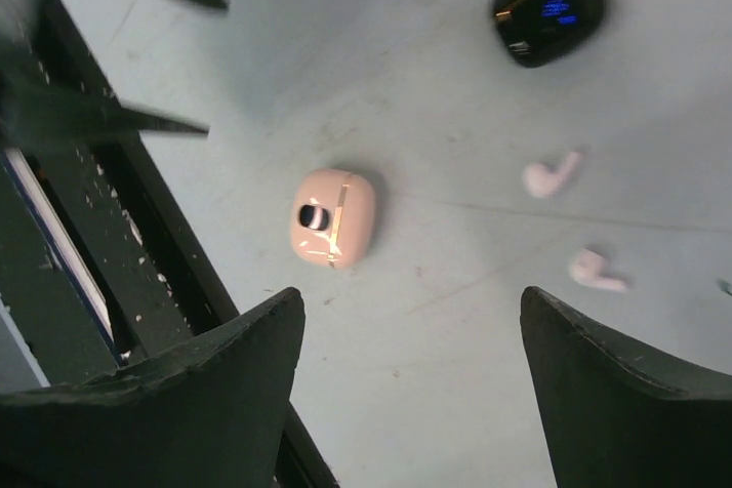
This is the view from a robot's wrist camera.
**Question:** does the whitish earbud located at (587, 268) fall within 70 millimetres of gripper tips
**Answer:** Nope

